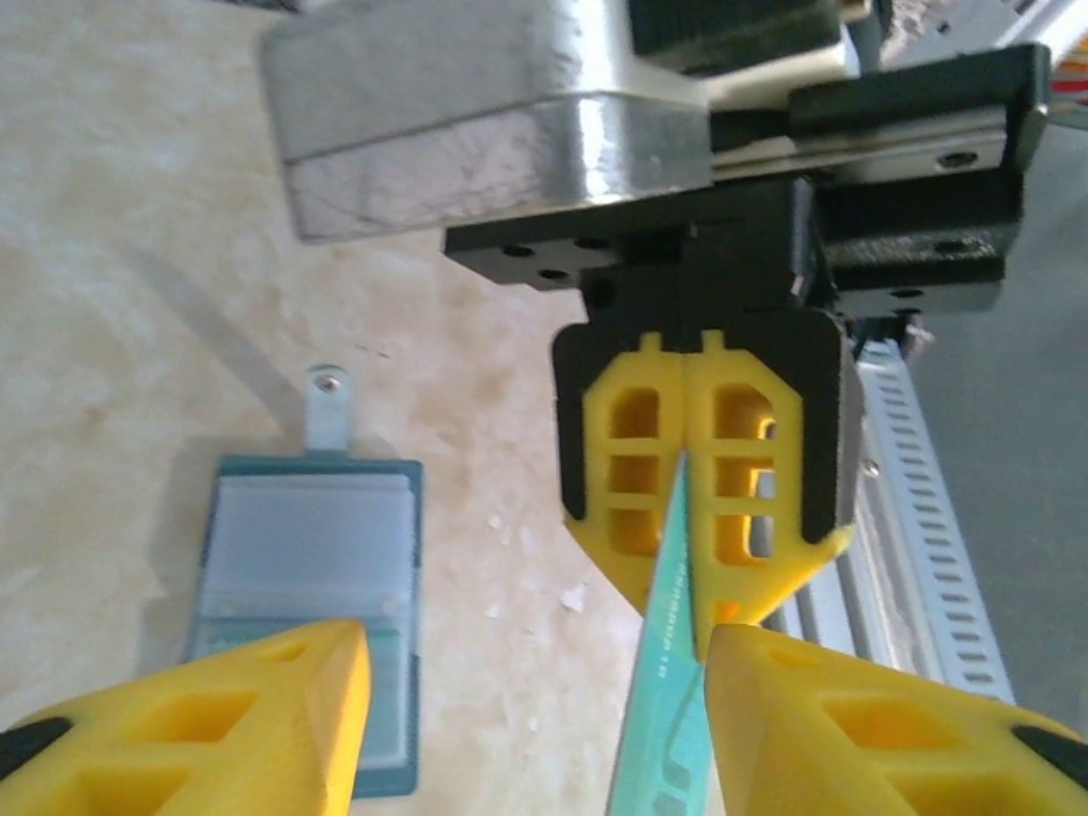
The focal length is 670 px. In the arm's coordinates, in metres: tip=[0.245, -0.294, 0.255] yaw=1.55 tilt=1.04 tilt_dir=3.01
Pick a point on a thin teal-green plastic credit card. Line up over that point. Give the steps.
Thin teal-green plastic credit card: pixel (667, 697)
Spot straight below the gripper: (441, 782)
Error right in the image ≈ 0.026 m
Error up in the image ≈ -0.001 m
Image right, in the arm's axes = (cos(yaw), sin(yaw)) = (cos(1.55), sin(1.55)) = (0.021, 1.000)
Image up, in the arm's axes = (-sin(yaw), cos(yaw)) = (-1.000, 0.021)
Move = error right × image right + error up × image up = 0.026 × (0.021, 1.000) + (-0.001) × (-1.000, 0.021) = (0.002, 0.026) m
Target = tip + move = (0.245, -0.294) + (0.002, 0.026) = (0.247, -0.268) m
Length of the move = √(0.002² + 0.026²) = 0.026 m
Lined up to begin with (within 0.02 m)? 0.026 ≥ 0.02, so no
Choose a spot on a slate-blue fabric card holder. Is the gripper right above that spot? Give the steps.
Slate-blue fabric card holder: pixel (308, 563)
Spot straight below the gripper: (441, 782)
Error right in the image ≈ -0.071 m
Error up in the image ≈ 0.091 m
Image right, in the arm's axes = (cos(yaw), sin(yaw)) = (cos(1.55), sin(1.55)) = (0.021, 1.000)
Image up, in the arm's axes = (-sin(yaw), cos(yaw)) = (-1.000, 0.021)
Move = error right × image right + error up × image up = -0.071 × (0.021, 1.000) + 0.091 × (-1.000, 0.021) = (-0.092, -0.069) m
Target = tip + move = (0.245, -0.294) + (-0.092, -0.069) = (0.153, -0.363) m
Length of the move = √((-0.092)² + (-0.069)²) = 0.115 m
Lined up (within 0.02 m)? 0.115 ≥ 0.02, so no
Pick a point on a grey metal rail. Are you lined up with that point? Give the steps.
Grey metal rail: pixel (901, 493)
Spot straight below the gripper: (441, 782)
Error right in the image ≈ 0.273 m
Error up in the image ≈ 0.161 m
Image right, in the arm's axes = (cos(yaw), sin(yaw)) = (cos(1.55), sin(1.55)) = (0.021, 1.000)
Image up, in the arm's axes = (-sin(yaw), cos(yaw)) = (-1.000, 0.021)
Move = error right × image right + error up × image up = 0.273 × (0.021, 1.000) + 0.161 × (-1.000, 0.021) = (-0.155, 0.276) m
Target = tip + move = (0.245, -0.294) + (-0.155, 0.276) = (0.090, -0.018) m
Length of the move = √((-0.155)² + 0.276²) = 0.317 m
Lined up (within 0.02 m)? 0.317 ≥ 0.02, so no
